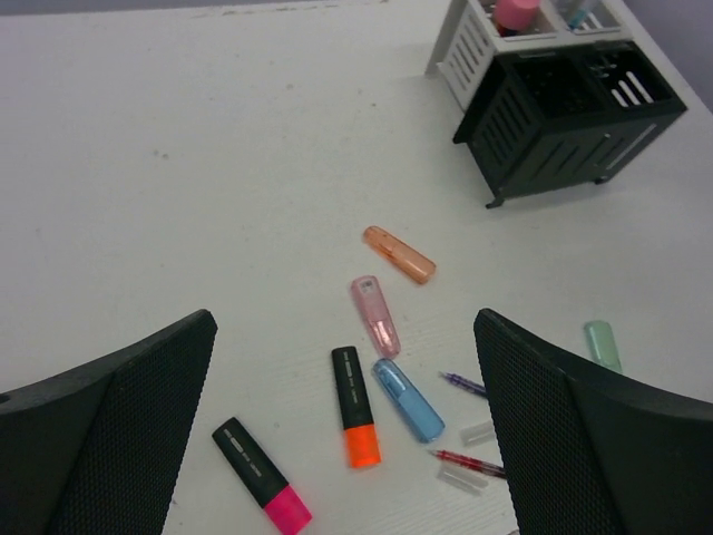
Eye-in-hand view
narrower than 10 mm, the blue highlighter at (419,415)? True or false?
false

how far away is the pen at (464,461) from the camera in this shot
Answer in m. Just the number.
0.39

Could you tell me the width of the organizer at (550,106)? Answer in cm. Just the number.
16

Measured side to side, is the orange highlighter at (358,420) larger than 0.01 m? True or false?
true

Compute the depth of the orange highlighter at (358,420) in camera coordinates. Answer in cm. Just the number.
38

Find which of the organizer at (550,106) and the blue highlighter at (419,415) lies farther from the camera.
organizer

